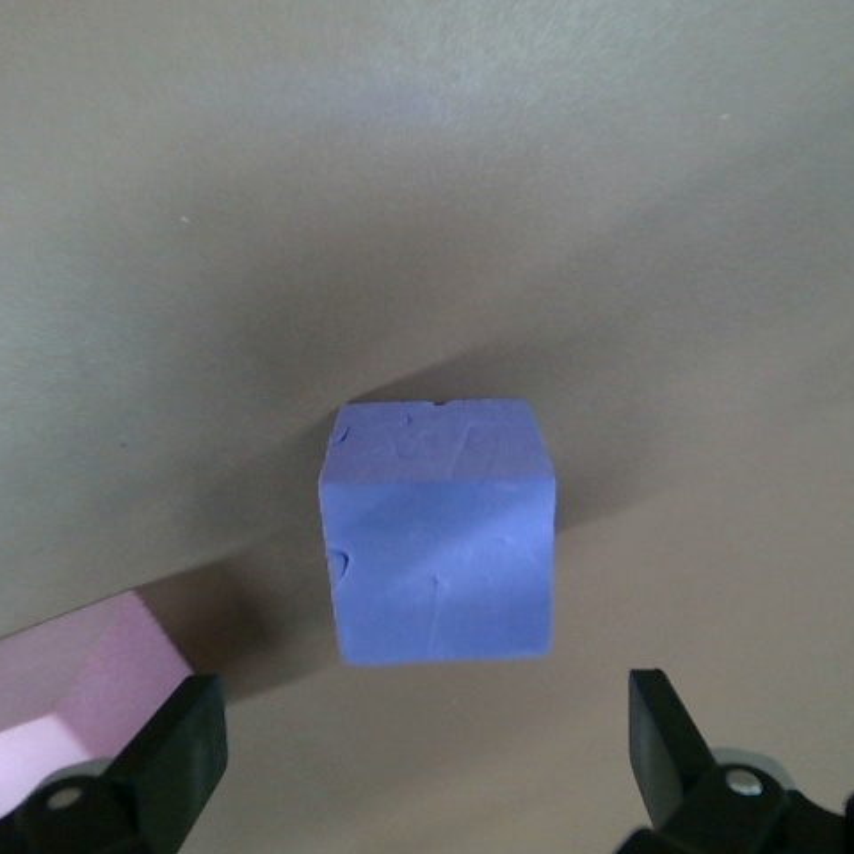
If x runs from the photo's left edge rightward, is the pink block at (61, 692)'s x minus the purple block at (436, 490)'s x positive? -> No
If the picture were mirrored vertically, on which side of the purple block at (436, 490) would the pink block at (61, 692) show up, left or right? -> Left
